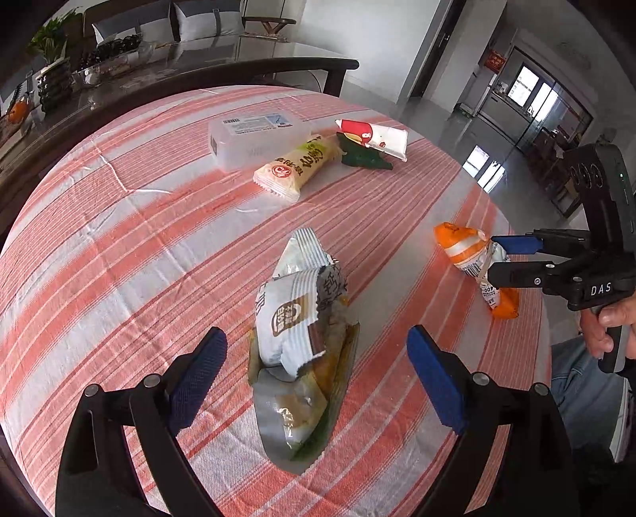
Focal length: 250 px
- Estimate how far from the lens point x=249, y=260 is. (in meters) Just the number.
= 0.153
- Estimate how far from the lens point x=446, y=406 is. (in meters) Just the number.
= 0.065
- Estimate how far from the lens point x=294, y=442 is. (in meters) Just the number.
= 0.073
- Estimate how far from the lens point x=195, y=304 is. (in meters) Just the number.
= 0.129
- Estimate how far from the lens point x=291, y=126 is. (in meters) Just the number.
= 0.202
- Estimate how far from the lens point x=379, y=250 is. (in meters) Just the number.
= 0.182
